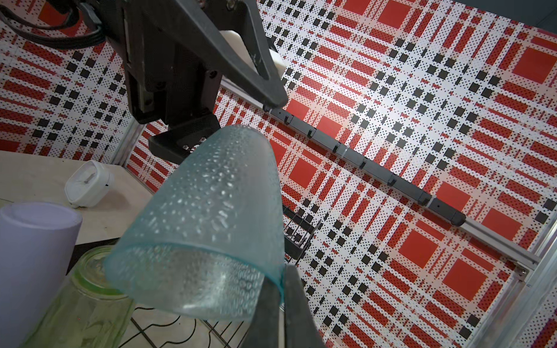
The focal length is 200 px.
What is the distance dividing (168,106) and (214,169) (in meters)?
0.108

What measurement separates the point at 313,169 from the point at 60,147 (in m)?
0.801

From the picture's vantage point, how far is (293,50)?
0.646 meters

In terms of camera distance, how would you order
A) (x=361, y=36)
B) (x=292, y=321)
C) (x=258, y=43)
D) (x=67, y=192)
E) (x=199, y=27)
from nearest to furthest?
1. (x=292, y=321)
2. (x=199, y=27)
3. (x=258, y=43)
4. (x=67, y=192)
5. (x=361, y=36)

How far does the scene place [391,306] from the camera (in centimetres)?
53.4

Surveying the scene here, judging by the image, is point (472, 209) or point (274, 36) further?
point (274, 36)

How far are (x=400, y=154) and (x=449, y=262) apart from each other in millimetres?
277

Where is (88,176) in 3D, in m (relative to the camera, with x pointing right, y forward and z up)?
(-0.452, 0.479, -0.005)

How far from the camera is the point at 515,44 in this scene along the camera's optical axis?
487 millimetres

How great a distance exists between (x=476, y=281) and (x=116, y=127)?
118.4cm

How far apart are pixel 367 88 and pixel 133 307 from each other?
25.96 inches

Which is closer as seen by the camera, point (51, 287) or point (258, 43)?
point (258, 43)

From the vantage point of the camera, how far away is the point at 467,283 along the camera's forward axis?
0.485 m

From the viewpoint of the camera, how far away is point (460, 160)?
503mm

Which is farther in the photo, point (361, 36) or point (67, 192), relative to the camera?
point (361, 36)

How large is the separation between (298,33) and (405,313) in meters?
0.829

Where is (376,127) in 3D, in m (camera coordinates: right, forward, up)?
(0.280, 0.564, 0.126)

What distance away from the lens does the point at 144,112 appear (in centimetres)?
16.5

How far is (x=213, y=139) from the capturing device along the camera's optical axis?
119 millimetres

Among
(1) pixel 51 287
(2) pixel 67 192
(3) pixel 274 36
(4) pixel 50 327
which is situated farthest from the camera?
(3) pixel 274 36

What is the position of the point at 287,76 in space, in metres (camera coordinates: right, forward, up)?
(0.031, 0.647, 0.299)

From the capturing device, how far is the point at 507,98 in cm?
48.5

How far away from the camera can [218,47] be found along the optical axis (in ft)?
0.322
